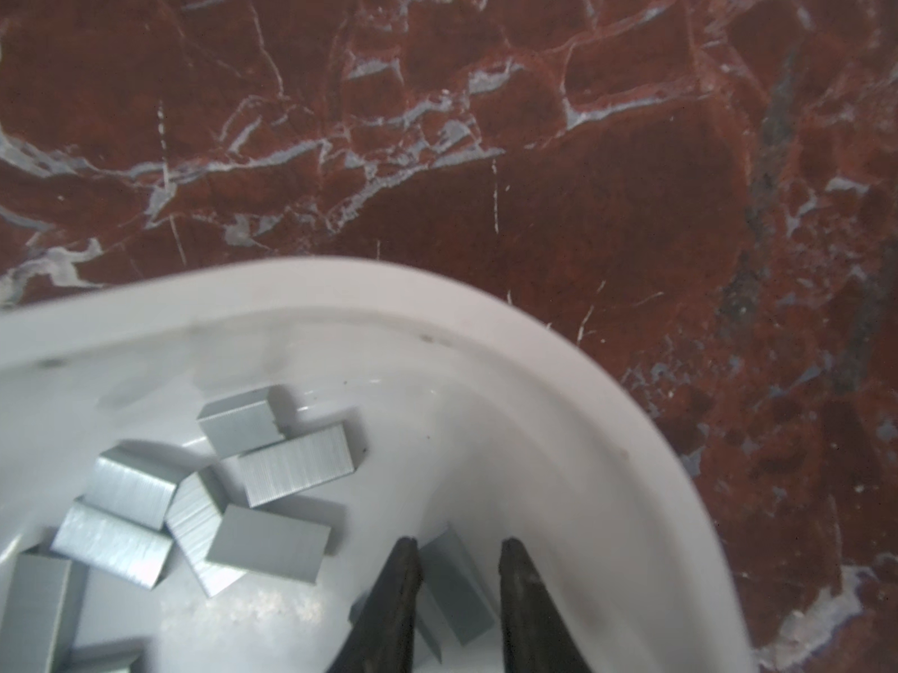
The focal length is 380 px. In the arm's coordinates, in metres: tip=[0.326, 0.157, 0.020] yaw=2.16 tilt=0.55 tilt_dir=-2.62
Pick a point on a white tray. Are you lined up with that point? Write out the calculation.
White tray: pixel (454, 303)
Where the gripper would land: (448, 543)
Gap right in the image ≈ -0.001 m
Gap up in the image ≈ 0.050 m
Image right, in the arm's axes = (cos(yaw), sin(yaw)) = (cos(2.16), sin(2.16)) = (-0.556, 0.831)
Image up, in the arm's axes = (-sin(yaw), cos(yaw)) = (-0.831, -0.556)
Move = gap right · image right + gap up · image up = -0.001 · (-0.556, 0.831) + 0.050 · (-0.831, -0.556) = (-0.041, -0.029) m
New position = tip + move = (0.326, 0.157) + (-0.041, -0.029) = (0.285, 0.128) m
Distance to move = √((-0.041)² + (-0.029)²) = 0.050 m
Lined up (within 0.02 m)? 0.050 ≥ 0.02, so no
